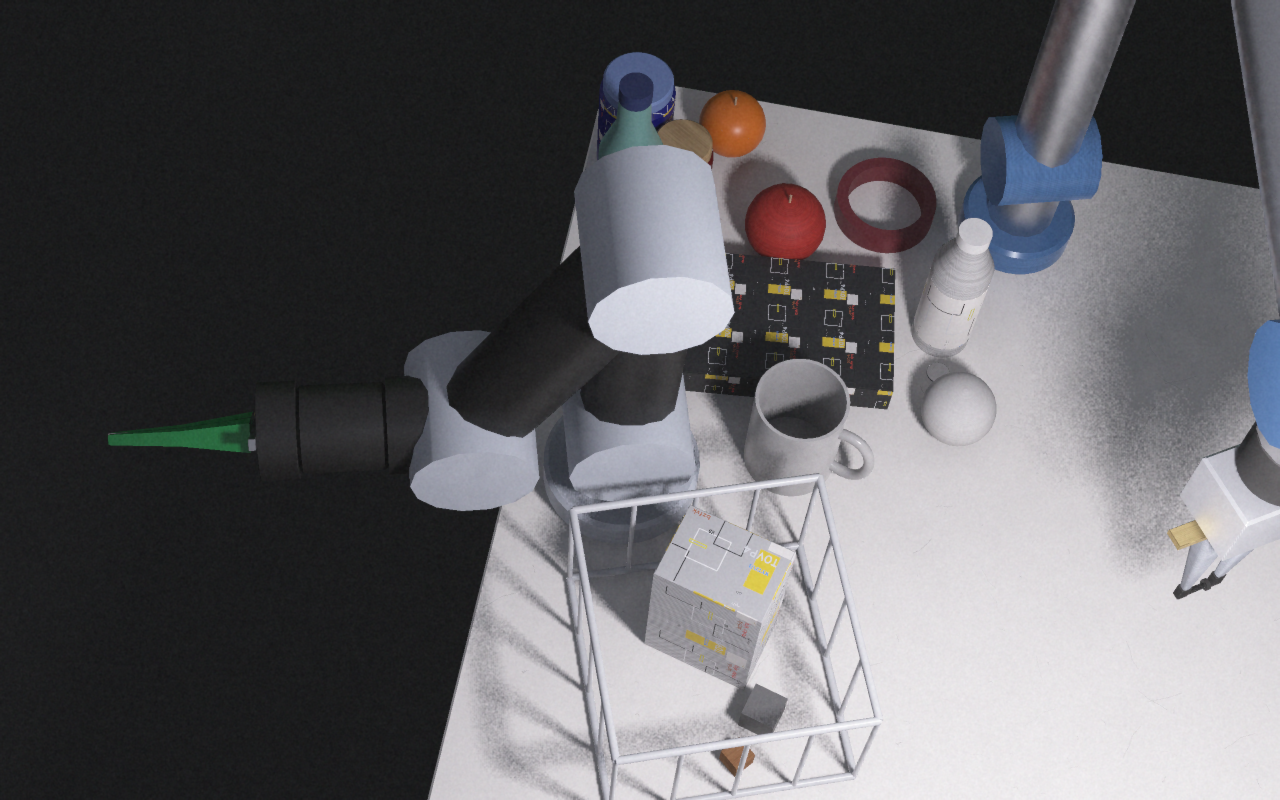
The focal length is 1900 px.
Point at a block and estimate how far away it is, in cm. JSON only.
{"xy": [734, 758], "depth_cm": 157.4}
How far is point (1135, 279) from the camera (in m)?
1.853
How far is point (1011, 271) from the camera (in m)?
1.841
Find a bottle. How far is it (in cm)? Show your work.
Pixel: (954, 291)
Endpoints: (927, 277), (984, 296)
Size in pixels = √((984 − 927)² + (296 − 277)²) = 60 px
Physical size ≈ 5.4 cm
Depth = focal length × physical size / size in pixels = 1900 × 5.4 / 60 = 171.0 cm
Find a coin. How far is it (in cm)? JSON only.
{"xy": [936, 371], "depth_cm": 178.8}
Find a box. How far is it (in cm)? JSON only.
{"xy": [717, 596], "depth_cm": 150.3}
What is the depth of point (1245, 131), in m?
2.921
